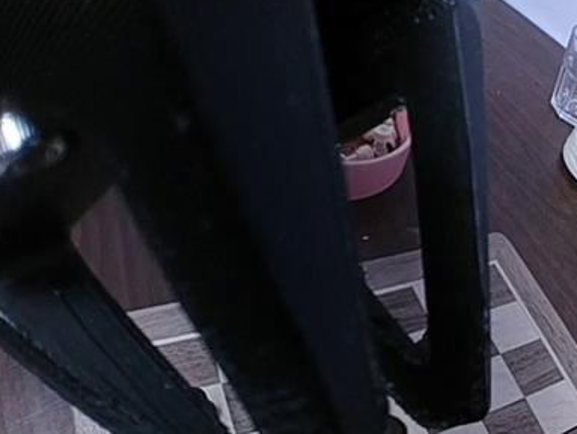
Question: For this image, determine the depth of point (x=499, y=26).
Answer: 0.615m

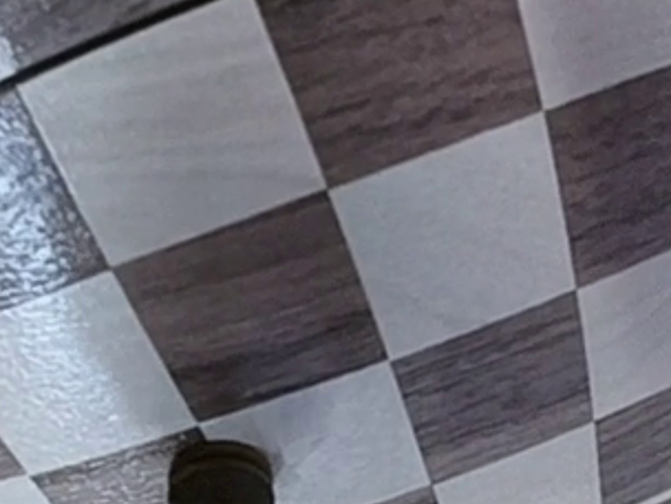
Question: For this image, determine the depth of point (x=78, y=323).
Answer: 0.100m

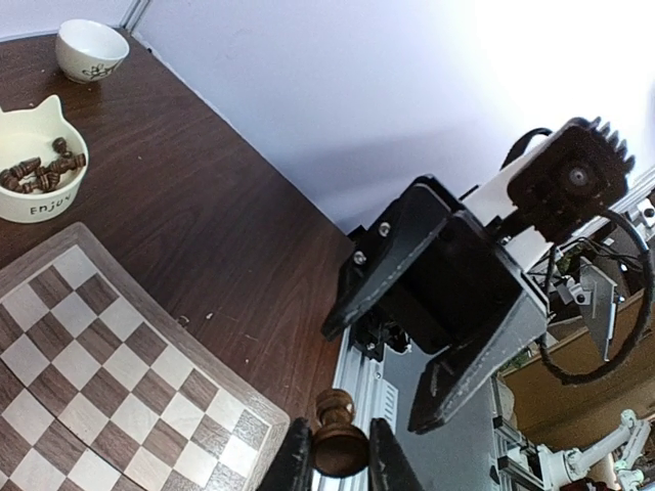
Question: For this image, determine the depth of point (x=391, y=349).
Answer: 0.574m

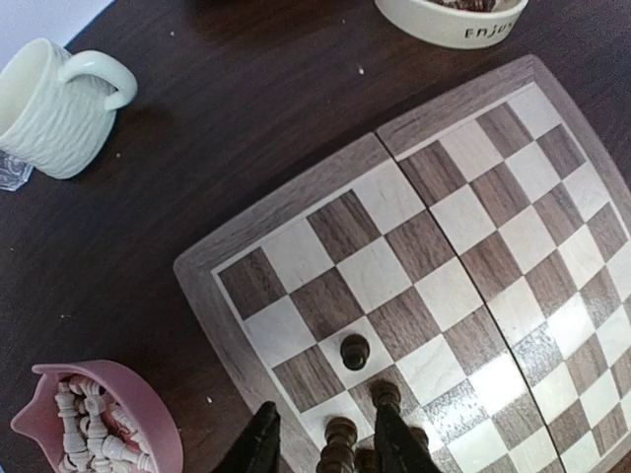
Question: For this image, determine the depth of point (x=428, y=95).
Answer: 0.208m

